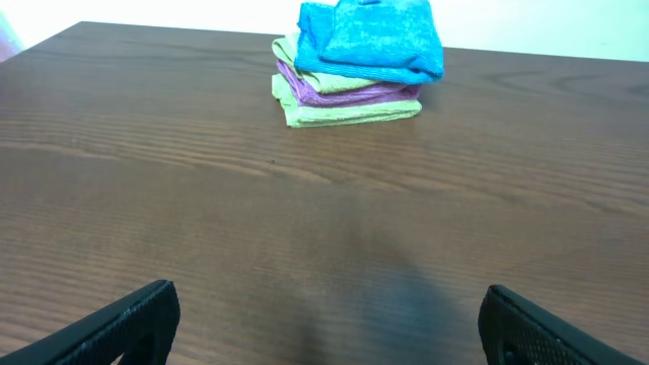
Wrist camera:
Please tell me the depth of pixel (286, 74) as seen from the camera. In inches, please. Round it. 14 in
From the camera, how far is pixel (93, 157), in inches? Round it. 13 in
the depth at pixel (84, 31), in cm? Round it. 57 cm
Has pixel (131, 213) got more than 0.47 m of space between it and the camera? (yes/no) no
